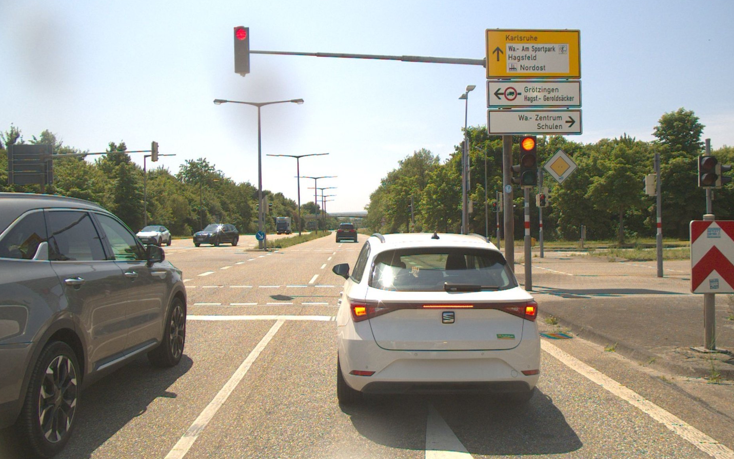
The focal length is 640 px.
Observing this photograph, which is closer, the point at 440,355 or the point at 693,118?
the point at 440,355

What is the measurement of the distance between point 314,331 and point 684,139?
54.3 m

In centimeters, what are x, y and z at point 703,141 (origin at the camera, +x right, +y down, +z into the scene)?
(2976, -739, 5592)

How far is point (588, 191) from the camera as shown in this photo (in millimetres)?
47089

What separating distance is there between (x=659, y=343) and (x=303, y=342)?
4.36 meters

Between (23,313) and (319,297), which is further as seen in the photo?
(319,297)

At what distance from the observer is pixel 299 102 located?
40.8 m

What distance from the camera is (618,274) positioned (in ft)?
63.7

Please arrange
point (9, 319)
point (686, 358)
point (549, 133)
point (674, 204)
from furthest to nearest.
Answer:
point (674, 204)
point (549, 133)
point (686, 358)
point (9, 319)

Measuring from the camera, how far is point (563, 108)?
17020 millimetres

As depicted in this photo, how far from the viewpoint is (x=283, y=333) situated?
9124mm

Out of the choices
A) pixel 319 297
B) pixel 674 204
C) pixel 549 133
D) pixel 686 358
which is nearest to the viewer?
pixel 686 358

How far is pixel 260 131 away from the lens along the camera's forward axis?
40449 millimetres

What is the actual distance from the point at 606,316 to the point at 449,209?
5439cm

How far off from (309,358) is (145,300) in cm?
224

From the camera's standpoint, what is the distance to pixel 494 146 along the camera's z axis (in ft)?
200

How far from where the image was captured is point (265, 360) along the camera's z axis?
734 cm

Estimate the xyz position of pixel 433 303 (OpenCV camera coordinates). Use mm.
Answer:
(500, 526, 4752)

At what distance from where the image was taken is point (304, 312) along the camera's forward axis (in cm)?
1145

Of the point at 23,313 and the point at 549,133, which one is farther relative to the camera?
the point at 549,133

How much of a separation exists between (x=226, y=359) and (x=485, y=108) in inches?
458

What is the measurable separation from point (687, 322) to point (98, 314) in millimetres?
7853

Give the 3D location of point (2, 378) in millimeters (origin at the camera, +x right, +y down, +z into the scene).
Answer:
(-2017, 788, 3566)
